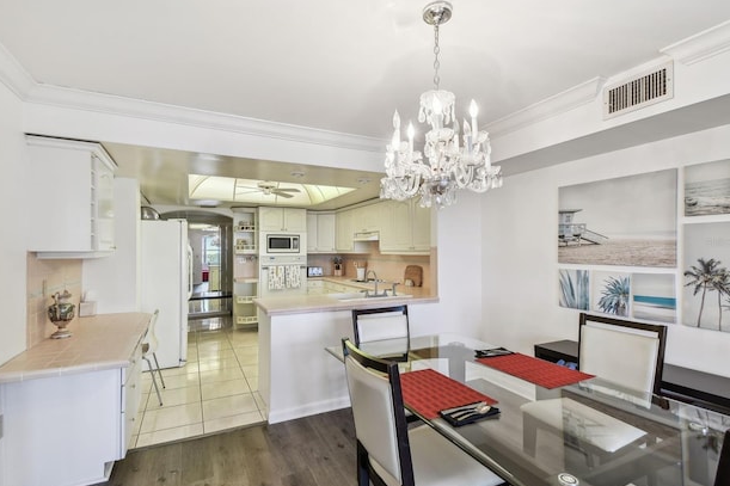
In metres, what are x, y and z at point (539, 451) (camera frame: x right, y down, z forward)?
(0.64, 0.77, 1.32)

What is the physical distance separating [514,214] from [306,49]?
8.56ft

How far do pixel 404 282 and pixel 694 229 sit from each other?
11.4 ft

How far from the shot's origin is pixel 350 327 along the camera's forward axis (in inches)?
134

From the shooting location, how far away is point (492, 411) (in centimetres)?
155

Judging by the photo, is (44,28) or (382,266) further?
(382,266)

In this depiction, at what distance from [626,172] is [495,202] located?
1.32m

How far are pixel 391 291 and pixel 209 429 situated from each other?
230 centimetres

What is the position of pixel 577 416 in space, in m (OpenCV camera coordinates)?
(0.94, 0.77, 1.58)

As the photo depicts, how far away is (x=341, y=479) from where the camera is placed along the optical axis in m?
2.28

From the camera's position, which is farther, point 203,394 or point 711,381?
point 203,394

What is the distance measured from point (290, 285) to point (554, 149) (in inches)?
187

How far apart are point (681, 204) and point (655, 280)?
53 cm

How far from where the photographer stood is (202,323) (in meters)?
7.00

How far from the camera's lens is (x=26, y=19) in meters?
1.62

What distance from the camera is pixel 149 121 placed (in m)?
2.56

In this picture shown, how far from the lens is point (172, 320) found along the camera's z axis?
172 inches

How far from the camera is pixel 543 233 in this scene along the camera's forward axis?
10.8 ft

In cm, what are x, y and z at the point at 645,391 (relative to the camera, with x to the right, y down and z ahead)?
(150, 79, 190)

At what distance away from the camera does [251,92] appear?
7.70ft

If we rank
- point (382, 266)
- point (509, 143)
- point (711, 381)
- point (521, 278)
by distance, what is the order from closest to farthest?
point (711, 381) → point (509, 143) → point (521, 278) → point (382, 266)

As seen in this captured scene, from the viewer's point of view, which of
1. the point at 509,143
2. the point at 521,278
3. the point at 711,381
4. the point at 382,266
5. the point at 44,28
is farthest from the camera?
the point at 382,266
